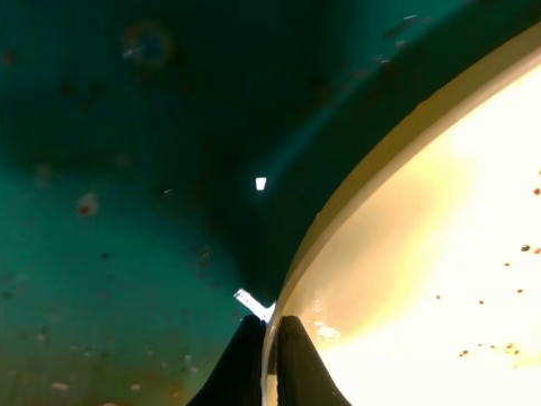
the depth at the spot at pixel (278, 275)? 0.099m
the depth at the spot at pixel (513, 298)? 0.110m
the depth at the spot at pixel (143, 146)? 0.072m
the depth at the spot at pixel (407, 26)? 0.065m
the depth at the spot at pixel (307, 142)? 0.077m
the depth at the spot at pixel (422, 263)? 0.099m
